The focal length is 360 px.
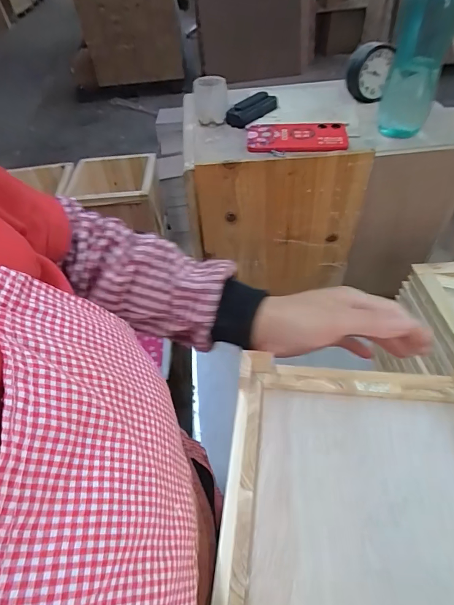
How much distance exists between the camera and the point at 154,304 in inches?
12.98

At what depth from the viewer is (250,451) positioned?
27.4 centimetres

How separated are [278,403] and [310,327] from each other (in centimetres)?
7.1

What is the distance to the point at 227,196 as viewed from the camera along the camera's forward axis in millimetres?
609

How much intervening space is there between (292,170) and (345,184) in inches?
3.84

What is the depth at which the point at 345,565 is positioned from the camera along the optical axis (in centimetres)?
23.7

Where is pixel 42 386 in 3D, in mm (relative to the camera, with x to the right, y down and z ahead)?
(-75, 34, 146)

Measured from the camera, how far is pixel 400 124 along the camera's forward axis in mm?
646

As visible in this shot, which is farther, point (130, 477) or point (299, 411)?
point (299, 411)

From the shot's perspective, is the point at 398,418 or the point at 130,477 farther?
the point at 398,418

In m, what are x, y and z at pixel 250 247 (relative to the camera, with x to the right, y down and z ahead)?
(0.044, -0.106, 0.692)

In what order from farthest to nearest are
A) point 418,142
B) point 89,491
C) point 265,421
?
point 418,142
point 265,421
point 89,491

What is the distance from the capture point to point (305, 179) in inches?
22.92

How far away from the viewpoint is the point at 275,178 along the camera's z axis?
579 millimetres

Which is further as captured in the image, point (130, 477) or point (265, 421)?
point (265, 421)

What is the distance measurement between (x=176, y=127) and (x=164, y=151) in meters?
0.151

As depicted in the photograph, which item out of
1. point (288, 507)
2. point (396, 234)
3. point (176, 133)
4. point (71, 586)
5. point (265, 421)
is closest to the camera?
point (71, 586)

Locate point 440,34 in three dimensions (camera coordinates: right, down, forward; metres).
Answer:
(0.302, -0.378, 0.508)

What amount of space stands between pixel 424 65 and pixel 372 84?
17.8 cm

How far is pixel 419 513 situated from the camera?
25.4cm

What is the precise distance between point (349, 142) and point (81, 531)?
651 mm

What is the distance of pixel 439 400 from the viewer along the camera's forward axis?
29.5 centimetres

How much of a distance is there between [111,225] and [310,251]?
453 mm
